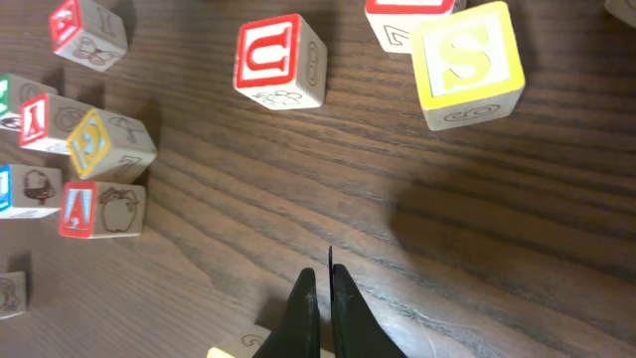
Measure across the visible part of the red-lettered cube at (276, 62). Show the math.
Physical size ≈ 4.0 cm
Edges: (237, 62), (326, 62)
Size in pixels = 326 - 237 = 89 px
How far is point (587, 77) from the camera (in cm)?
11.2
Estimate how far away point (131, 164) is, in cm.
18.8
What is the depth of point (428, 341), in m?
0.12
